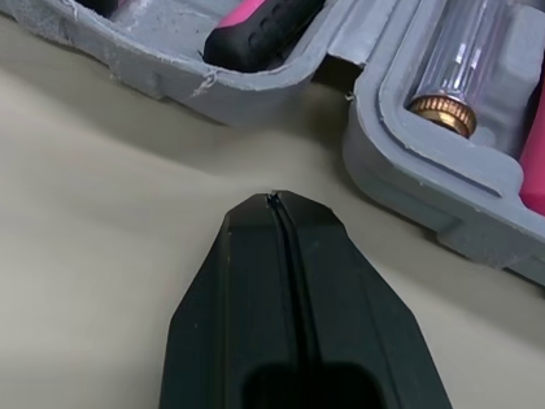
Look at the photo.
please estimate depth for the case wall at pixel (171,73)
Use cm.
Its depth is about 8.9 centimeters.

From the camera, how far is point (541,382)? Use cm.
It's roughly 10.4 centimeters from the lens.

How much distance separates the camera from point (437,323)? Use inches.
It's 4.1 inches away.

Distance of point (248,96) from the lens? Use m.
The camera is 0.090 meters from point (248,96).

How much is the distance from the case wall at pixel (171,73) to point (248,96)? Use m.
Looks like 0.014 meters.

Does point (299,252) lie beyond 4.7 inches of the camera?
no

